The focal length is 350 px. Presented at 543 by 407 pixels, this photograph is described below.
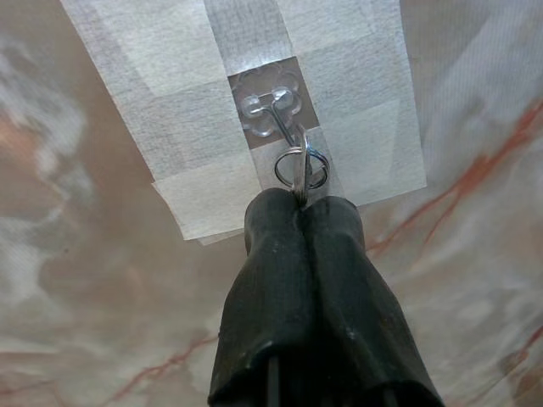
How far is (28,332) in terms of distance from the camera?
0.14 m

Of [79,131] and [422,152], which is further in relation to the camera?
[422,152]

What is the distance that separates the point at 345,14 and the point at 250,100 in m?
0.04

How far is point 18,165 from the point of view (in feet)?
0.33

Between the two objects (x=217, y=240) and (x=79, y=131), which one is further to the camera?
(x=217, y=240)

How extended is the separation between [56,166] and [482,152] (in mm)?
152

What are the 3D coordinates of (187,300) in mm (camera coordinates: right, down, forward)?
(-37, 42, 150)

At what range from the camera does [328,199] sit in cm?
10.5

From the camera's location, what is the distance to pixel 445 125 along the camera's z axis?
0.404ft

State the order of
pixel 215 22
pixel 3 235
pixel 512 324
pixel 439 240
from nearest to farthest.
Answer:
pixel 215 22
pixel 3 235
pixel 439 240
pixel 512 324

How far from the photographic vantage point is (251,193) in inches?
4.82

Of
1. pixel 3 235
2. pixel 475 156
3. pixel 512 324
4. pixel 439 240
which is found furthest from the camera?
pixel 512 324

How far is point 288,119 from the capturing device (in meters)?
0.11

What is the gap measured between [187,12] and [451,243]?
5.92 inches

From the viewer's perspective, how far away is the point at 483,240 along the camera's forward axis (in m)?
0.17

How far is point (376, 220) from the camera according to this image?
14.4 cm

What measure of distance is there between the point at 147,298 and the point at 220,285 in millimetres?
31

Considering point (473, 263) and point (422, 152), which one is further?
point (473, 263)

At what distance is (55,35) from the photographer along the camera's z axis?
8.4cm

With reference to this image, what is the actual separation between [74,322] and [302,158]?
4.60 inches

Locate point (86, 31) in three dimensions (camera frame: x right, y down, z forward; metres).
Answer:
(-0.046, -0.043, 0.085)

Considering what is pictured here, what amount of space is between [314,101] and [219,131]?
3.1cm

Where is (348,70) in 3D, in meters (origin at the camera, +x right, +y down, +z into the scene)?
(0.023, -0.041, 0.104)
